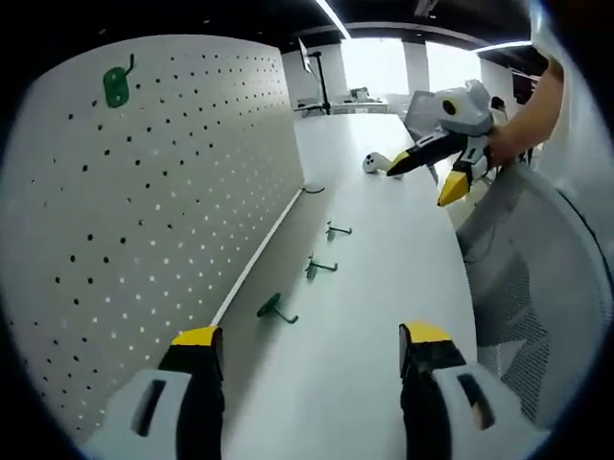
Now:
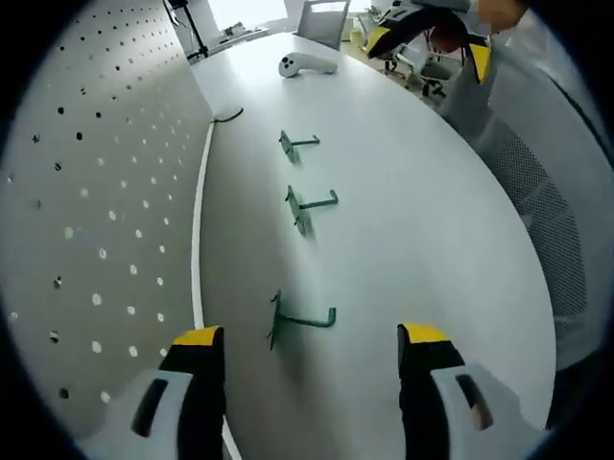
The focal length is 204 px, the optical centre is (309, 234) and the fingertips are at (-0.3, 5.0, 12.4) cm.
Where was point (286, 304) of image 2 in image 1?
[279, 302]
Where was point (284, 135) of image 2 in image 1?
[330, 220]
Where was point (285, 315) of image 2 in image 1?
[275, 307]
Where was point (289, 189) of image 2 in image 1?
[312, 253]
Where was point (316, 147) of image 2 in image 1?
[346, 236]
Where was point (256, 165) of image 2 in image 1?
[307, 234]
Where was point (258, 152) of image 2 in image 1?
[313, 226]
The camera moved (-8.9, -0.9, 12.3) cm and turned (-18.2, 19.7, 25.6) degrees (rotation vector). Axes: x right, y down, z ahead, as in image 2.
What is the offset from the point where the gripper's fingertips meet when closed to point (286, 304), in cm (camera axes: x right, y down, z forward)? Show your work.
Match in image 1: (279, 302)
Lens distortion: small
Without the rotation = (279, 302) rotated by (18.2, -19.7, -25.6) degrees = (227, 261)
Shift in x = 227 - 286 = -59 px
Pixels from centre = 227 - 309 = -82 px
Depth = (focal length · move right - pixels from centre · move ahead) / shift = (204 · (-8.9) - (-82) · 12.3) / (-59) = (-1815.6 - (-1008.6)) / (-59) = -807 / (-59) = 13.7 cm
Right of the camera ≈ -1.6 cm
Down from the camera ≈ 5.0 cm
Offset = (right, down, depth) - fingertips = (-1.6, 5.0, 13.7) - (-0.3, 5.0, 12.4) = (-1.3, 0.0, 1.3) cm
Between the fingers? maybe
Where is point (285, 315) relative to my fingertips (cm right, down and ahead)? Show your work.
Match in image 1: (275, 307)
Lens distortion: small
Without the rotation = (275, 307) rotated by (18.2, -19.7, -25.6) degrees = (226, 268)
Shift in x = 226 - 285 = -59 px
Pixels from centre = 226 - 309 = -83 px
Depth = (focal length · move right - pixels from centre · move ahead) / shift = (204 · (-8.9) - (-83) · 12.3) / (-59) = (-1815.6 - (-1020.9)) / (-59) = -794.7 / (-59) = 13.5 cm
Right of the camera ≈ -1.7 cm
Down from the camera ≈ 5.8 cm
Offset = (right, down, depth) - fingertips = (-1.7, 5.8, 13.5) - (-0.3, 5.0, 12.4) = (-1.4, 0.8, 1.1) cm
Between the fingers? maybe
